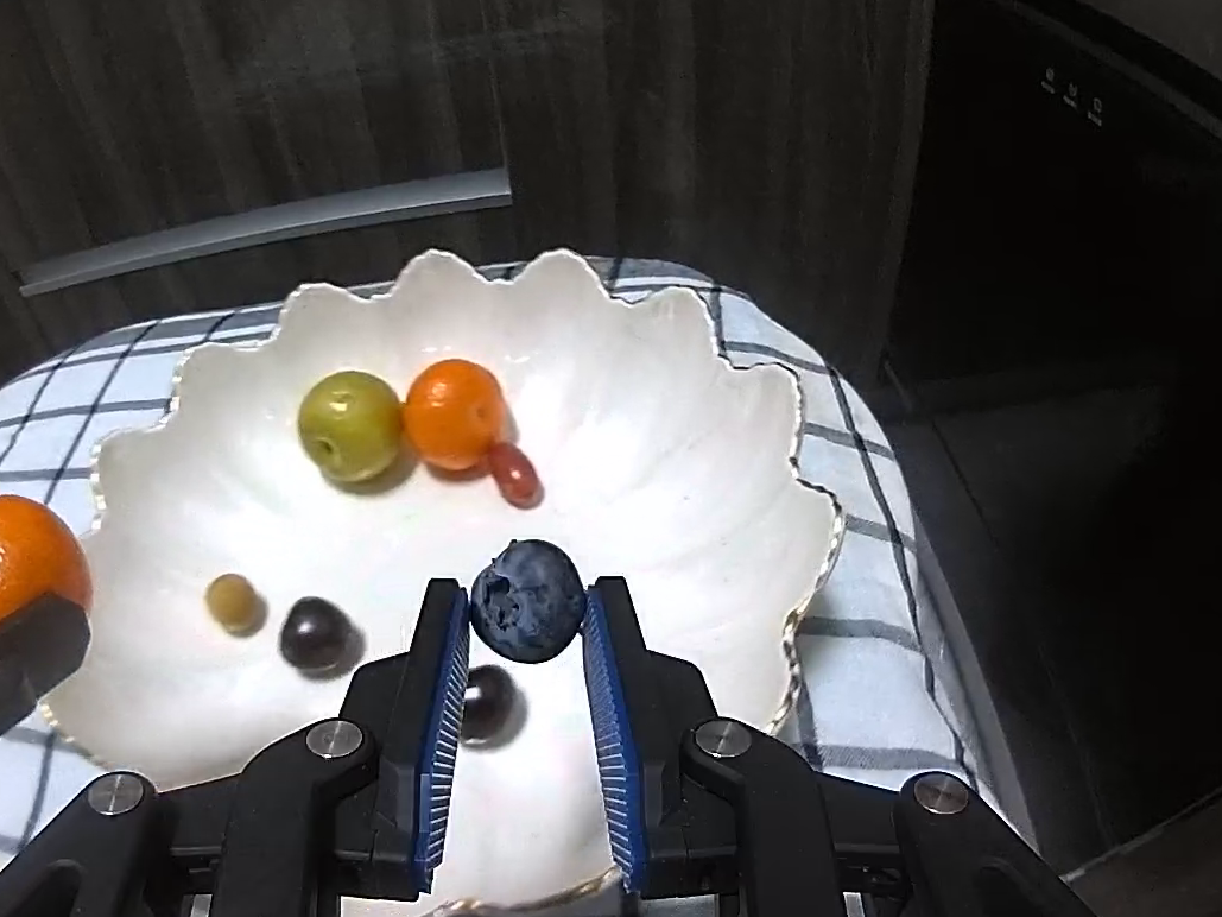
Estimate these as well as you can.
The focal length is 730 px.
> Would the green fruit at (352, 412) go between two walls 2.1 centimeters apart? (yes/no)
No
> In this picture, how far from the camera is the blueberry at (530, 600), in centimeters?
About 11.2 centimeters
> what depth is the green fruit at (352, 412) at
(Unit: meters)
About 0.298 meters
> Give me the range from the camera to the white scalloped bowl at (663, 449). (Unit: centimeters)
About 29.1 centimeters
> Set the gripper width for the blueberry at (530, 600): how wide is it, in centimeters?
About 1.9 centimeters
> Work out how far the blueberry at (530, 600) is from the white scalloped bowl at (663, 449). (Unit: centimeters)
About 18.8 centimeters
